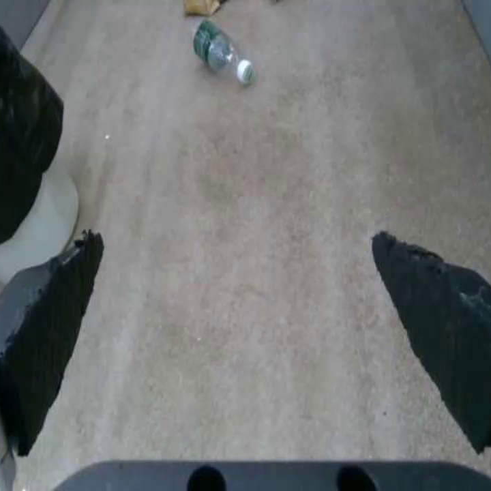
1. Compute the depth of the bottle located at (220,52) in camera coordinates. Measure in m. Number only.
0.691
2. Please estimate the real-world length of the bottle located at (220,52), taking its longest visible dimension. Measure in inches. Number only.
6.0
